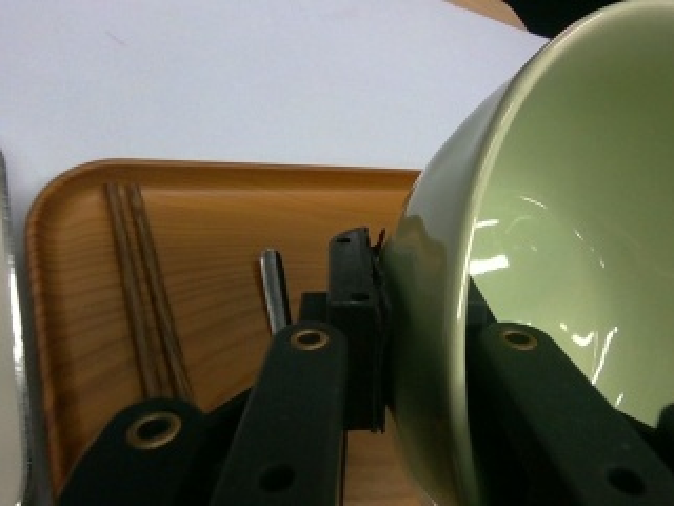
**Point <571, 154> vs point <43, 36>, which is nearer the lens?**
Point <571, 154>

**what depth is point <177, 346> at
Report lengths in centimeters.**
16.1 centimetres

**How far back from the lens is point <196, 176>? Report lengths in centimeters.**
19.5 centimetres

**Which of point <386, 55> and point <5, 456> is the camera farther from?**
Point <386, 55>

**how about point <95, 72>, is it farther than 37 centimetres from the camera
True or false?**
False

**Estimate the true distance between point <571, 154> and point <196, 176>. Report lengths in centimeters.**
14.4 centimetres

